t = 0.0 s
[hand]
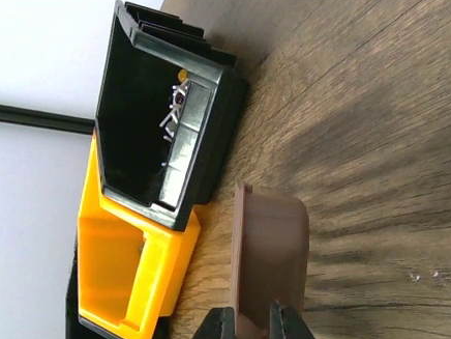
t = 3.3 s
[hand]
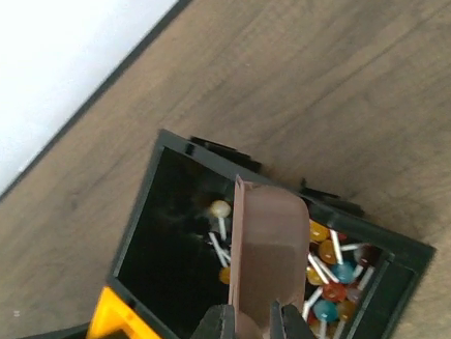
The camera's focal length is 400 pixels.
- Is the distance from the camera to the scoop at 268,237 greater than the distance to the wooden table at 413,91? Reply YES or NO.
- NO
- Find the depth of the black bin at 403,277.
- 0.194 m
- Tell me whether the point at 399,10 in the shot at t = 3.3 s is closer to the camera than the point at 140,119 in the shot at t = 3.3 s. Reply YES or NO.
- YES
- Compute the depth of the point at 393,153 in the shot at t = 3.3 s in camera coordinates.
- 0.256 m
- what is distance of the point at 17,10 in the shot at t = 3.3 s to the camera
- 0.387 m
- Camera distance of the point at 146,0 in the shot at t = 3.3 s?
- 0.427 m
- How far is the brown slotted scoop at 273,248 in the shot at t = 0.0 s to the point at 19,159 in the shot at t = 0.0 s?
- 0.897 m
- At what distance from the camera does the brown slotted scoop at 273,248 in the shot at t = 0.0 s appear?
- 0.116 m
